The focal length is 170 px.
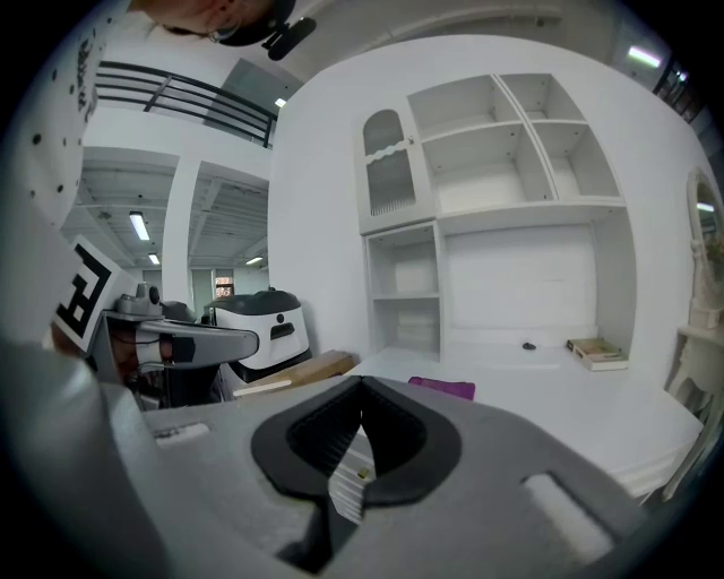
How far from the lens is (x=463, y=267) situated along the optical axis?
67.5cm

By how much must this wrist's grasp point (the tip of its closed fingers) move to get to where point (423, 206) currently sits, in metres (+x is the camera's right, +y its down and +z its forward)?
(0.198, -0.330, 0.401)

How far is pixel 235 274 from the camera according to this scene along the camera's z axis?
5317 mm

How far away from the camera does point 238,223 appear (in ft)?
8.796

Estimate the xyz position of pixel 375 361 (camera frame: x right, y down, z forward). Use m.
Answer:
(0.039, 0.264, 0.618)

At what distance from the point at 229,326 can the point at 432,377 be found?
93.8 cm

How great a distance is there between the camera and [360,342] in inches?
38.67

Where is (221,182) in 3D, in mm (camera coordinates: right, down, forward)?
(-1583, -1203, 1367)

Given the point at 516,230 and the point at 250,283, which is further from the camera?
the point at 250,283

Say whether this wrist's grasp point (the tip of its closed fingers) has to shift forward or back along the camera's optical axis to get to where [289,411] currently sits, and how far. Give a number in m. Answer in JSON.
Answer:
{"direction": "back", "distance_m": 0.044}

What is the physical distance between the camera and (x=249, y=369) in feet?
2.375

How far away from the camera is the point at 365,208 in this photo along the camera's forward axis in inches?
24.73

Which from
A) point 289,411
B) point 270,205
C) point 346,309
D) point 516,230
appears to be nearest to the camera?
point 289,411

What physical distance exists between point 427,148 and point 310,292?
3.553 feet

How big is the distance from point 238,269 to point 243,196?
452.4 cm

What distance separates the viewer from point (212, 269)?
474.7 cm

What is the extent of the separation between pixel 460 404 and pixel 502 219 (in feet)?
2.189

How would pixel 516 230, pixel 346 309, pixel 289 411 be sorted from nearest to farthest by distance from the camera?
pixel 289 411, pixel 516 230, pixel 346 309

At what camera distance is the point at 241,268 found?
5.374m

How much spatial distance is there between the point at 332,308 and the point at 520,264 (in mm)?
1027

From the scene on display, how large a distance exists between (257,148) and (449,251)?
88.16 inches

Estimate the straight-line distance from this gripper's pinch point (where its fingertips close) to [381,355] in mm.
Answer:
600

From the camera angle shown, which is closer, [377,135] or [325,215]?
[377,135]

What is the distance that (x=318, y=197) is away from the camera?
1102mm

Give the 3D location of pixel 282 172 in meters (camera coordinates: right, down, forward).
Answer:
(-0.806, -1.165, 1.382)

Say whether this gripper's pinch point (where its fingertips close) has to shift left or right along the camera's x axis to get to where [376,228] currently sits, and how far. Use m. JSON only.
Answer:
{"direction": "right", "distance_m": 0.049}

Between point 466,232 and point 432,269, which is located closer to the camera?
point 466,232
